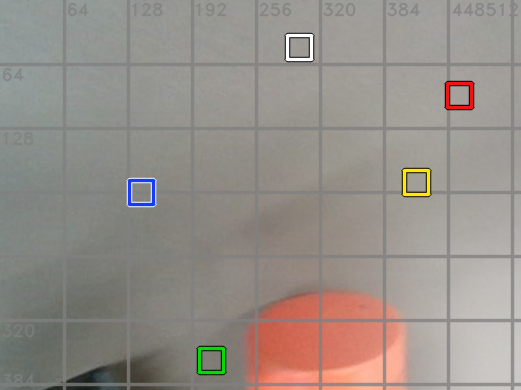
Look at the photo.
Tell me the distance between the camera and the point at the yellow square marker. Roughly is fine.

approximately 199 millimeters

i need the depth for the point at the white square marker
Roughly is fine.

approximately 186 millimeters

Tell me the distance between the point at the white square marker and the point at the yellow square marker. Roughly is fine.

approximately 55 millimeters

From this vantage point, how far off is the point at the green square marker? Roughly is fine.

approximately 221 millimeters

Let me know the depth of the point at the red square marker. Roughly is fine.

approximately 190 millimeters

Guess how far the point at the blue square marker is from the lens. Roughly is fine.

approximately 200 millimeters

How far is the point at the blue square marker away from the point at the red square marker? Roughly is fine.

approximately 98 millimeters

